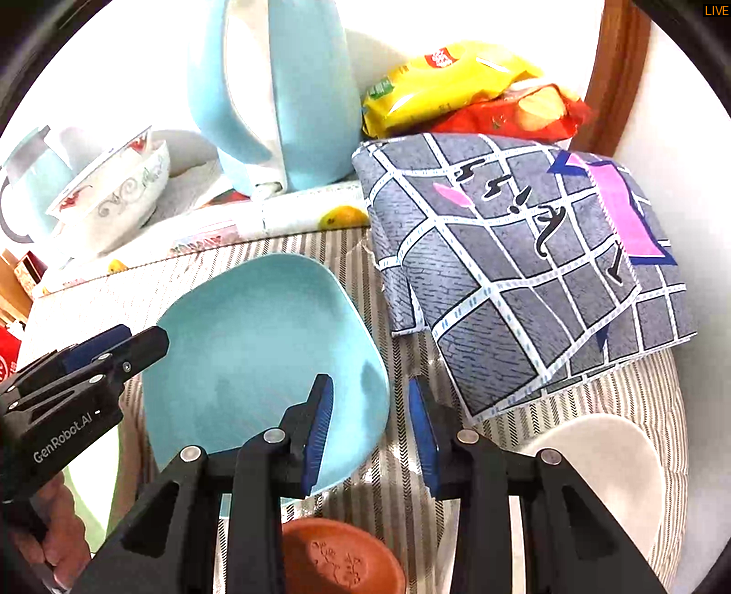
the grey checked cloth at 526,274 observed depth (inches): 5.3
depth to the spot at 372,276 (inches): 7.6
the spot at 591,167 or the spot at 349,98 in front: spot at 591,167
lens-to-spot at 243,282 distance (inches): 6.5
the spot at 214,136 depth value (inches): 5.0
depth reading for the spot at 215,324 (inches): 6.5
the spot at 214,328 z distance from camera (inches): 6.4
